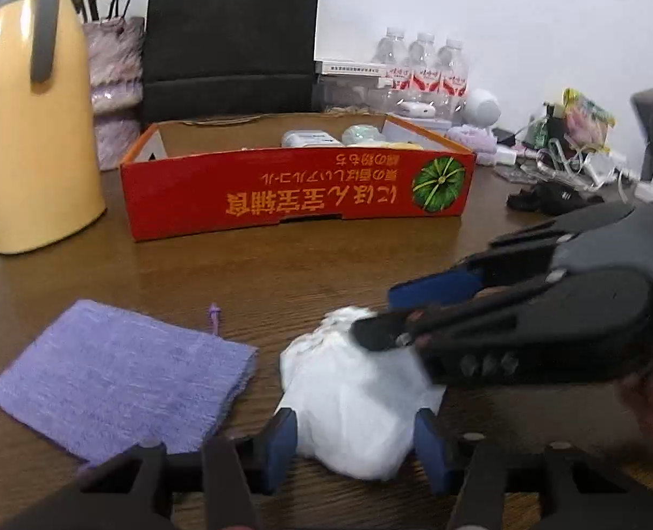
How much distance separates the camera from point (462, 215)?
0.404 metres

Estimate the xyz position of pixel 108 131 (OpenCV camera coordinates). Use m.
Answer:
(-0.329, -0.211, 0.519)

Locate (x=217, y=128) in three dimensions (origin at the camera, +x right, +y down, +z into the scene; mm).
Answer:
(-146, -185, 500)

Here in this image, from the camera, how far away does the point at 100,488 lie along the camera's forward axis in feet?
0.227

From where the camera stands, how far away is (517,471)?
0.079m

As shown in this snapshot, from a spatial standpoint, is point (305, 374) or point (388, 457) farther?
point (305, 374)

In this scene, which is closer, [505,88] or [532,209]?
[532,209]

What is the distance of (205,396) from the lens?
0.169m

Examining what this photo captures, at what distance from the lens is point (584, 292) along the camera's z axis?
107 mm

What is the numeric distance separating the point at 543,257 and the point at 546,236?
0.018m

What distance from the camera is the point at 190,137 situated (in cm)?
49.5

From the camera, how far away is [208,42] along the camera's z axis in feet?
1.642

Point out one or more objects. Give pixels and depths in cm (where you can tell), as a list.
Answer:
- crumpled white plastic bag (355, 394): 15.8 cm
- yellow thermos jug (32, 126)
- folded purple cloth (123, 378): 17.7 cm
- brown table (301, 271): 28.6 cm
- black paper bag (231, 34): 50.3 cm
- red cardboard box (296, 195): 34.3 cm

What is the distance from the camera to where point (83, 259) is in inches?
11.72

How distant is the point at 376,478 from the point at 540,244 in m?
0.127

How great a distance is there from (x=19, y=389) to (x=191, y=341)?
0.349 feet

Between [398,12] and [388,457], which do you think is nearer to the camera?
[388,457]

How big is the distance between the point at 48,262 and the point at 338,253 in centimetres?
25.8
